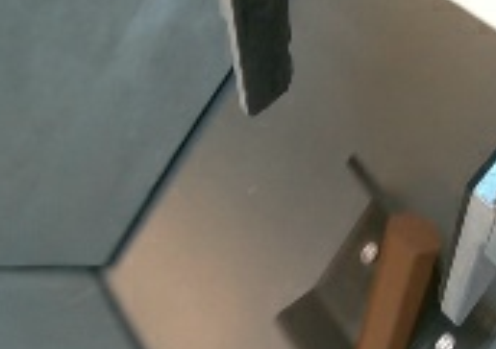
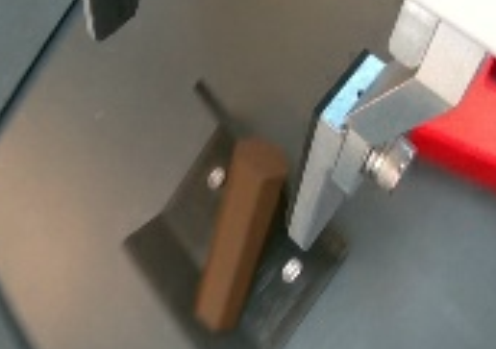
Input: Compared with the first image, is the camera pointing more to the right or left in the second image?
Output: Right.
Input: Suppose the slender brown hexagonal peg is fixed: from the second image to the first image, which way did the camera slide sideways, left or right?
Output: Left.
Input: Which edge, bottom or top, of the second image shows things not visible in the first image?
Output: Bottom.
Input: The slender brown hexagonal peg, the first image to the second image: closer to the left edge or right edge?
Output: Left edge.
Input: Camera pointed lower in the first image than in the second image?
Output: No.
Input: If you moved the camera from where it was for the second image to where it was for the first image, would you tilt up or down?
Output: Up.
